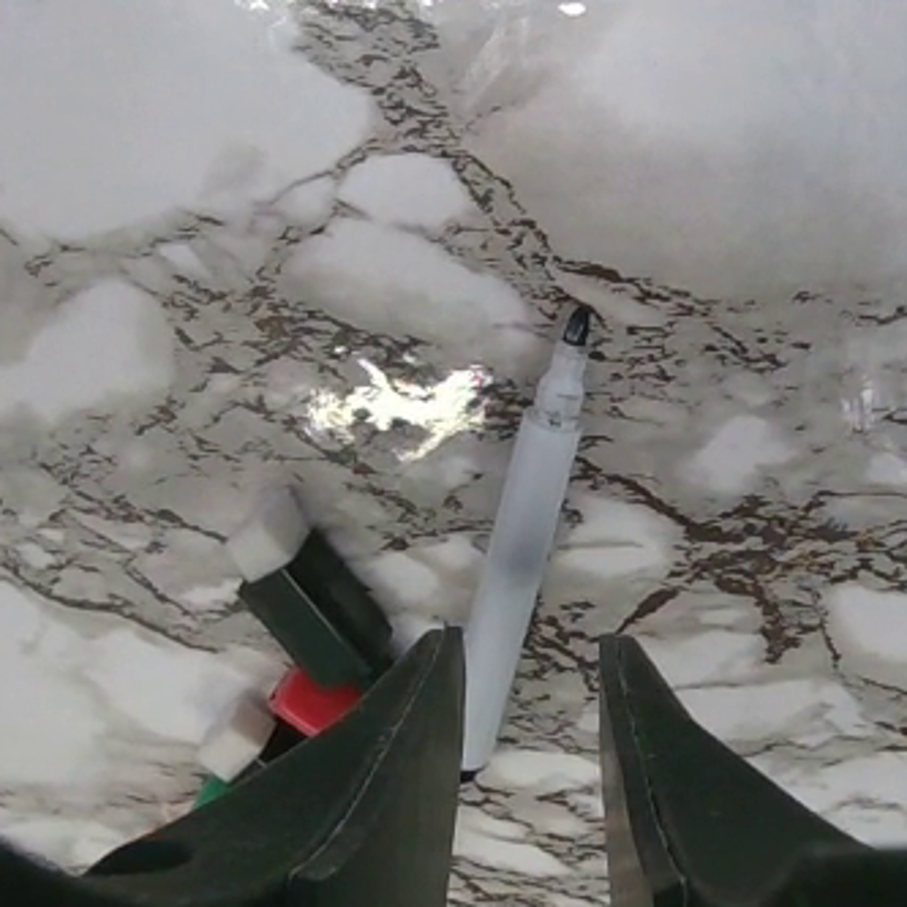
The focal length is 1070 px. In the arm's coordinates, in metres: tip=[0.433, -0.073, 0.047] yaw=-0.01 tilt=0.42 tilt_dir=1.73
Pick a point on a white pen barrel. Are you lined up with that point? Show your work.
White pen barrel: at (524, 521)
Going straight down, the gripper lands at: (547, 573)
Offset right in the picture ≈ -0.003 m
Offset up in the picture ≈ 0.009 m
Picture right, in the arm's axes = (cos(yaw), sin(yaw)) = (cos(-0.01), sin(-0.01)) = (1.000, -0.010)
Picture up, in the arm's axes = (-sin(yaw), cos(yaw)) = (0.010, 1.000)
Move = offset right × picture right + offset up × picture up = -0.003 × (1.000, -0.010) + 0.009 × (0.010, 1.000) = (-0.003, 0.009) m
New position = tip + move = (0.433, -0.073) + (-0.003, 0.009) = (0.430, -0.064) m
Length of the move = √((-0.003)² + 0.009²) = 0.009 m
Lined up (within 0.02 m)? 0.009 < 0.02, so yes
